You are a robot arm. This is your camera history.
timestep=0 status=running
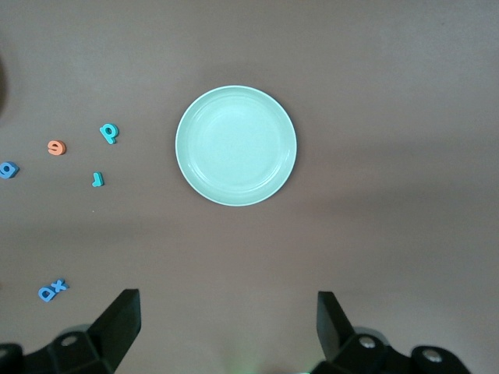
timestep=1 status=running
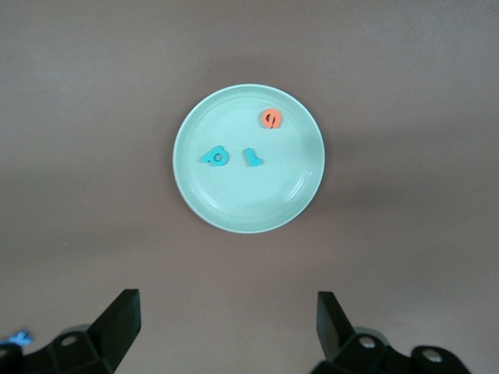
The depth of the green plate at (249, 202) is 0.43 m.
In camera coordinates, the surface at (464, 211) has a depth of 0.46 m.
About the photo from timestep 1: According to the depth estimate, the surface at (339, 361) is 0.09 m from the camera.
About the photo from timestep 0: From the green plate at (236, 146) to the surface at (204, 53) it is 0.16 m.
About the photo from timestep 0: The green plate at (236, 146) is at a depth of 0.51 m.
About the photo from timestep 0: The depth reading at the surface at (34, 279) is 0.61 m.
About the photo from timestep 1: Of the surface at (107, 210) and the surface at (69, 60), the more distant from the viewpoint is the surface at (107, 210).
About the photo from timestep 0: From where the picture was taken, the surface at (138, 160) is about 0.53 m away.
